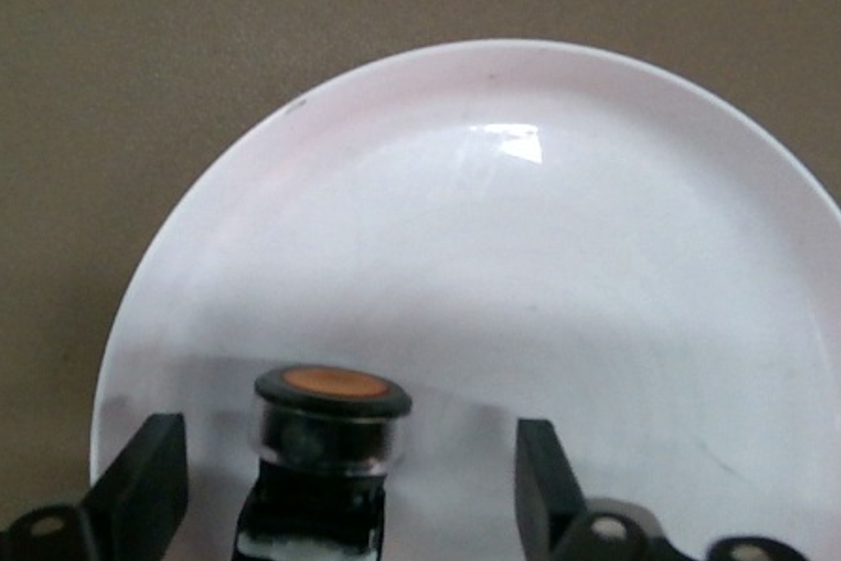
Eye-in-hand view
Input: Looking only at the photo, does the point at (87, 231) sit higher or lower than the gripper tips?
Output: Higher.
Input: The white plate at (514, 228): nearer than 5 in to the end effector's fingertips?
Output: Yes.
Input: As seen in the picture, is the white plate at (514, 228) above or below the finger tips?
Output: Above.
